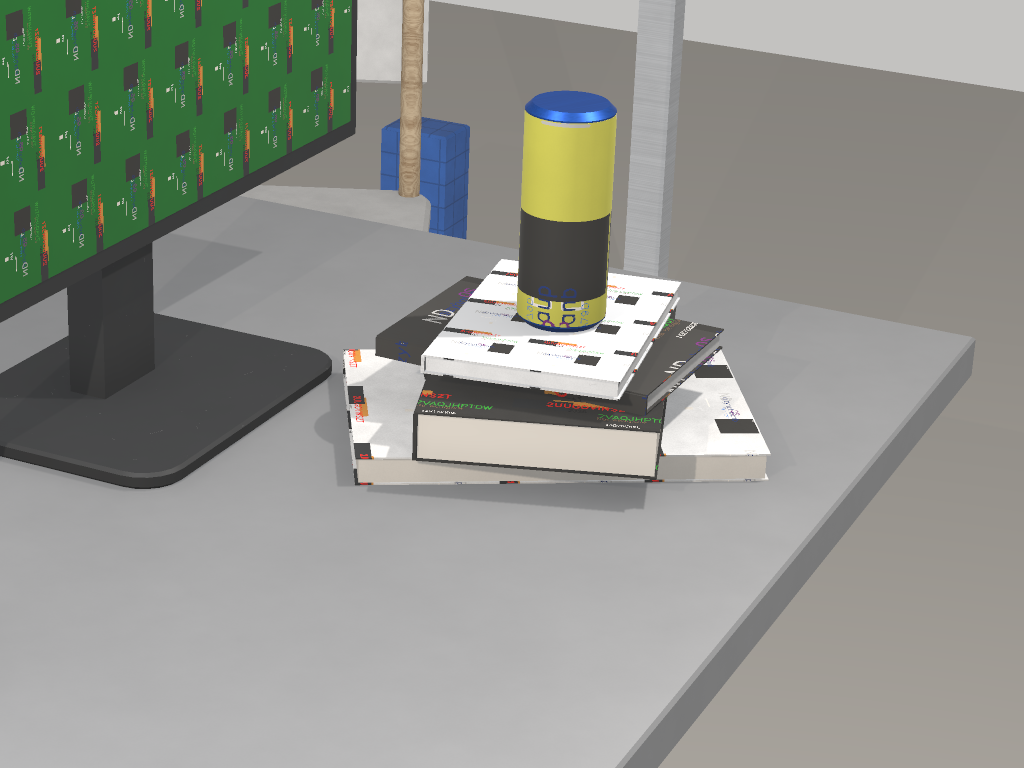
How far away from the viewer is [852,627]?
3243 mm

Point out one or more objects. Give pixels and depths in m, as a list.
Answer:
- book (549,356): 1.442 m

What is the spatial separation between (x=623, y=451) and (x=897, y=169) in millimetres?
3723

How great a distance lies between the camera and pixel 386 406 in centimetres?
150.2

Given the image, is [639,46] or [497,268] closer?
[497,268]

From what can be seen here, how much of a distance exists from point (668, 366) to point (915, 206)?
135.89 inches

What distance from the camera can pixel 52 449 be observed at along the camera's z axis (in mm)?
1445

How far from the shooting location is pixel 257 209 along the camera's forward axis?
1.88 m

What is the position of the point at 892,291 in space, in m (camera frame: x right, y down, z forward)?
(0.665, -0.162, 4.395)

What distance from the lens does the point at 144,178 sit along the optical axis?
4.876 ft

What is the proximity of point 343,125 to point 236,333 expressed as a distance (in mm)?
179

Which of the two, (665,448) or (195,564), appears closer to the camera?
(195,564)

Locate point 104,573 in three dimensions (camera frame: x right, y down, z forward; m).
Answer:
(-0.215, 0.100, 1.327)

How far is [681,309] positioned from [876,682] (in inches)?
58.87

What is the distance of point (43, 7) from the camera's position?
4.455 ft

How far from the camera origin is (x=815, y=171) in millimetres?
5010

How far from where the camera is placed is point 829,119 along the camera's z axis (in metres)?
5.35

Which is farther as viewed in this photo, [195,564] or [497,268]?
[497,268]
